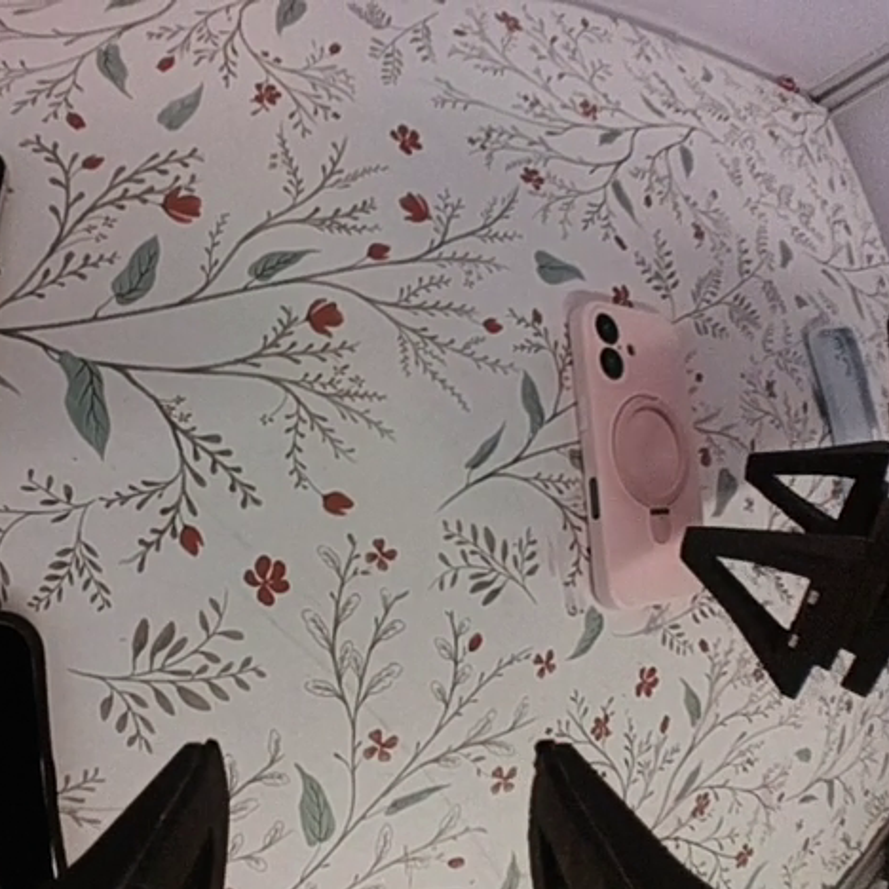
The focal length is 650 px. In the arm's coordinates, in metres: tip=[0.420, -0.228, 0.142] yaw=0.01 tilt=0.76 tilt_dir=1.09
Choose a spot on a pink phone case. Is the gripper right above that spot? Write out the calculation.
Pink phone case: pixel (633, 409)
Where the gripper would land: (220, 666)
Error right in the picture ≈ 0.189 m
Error up in the picture ≈ 0.110 m
Picture right, in the arm's axes = (cos(yaw), sin(yaw)) = (cos(0.01), sin(0.01)) = (1.000, 0.010)
Picture up, in the arm's axes = (-sin(yaw), cos(yaw)) = (-0.010, 1.000)
Move = error right × picture right + error up × picture up = 0.189 × (1.000, 0.010) + 0.110 × (-0.010, 1.000) = (0.188, 0.112) m
Target = tip + move = (0.420, -0.228) + (0.188, 0.112) = (0.608, -0.116) m
Distance to move = √(0.188² + 0.112²) = 0.219 m
Lined up (within 0.02 m)? 0.219 ≥ 0.02, so no
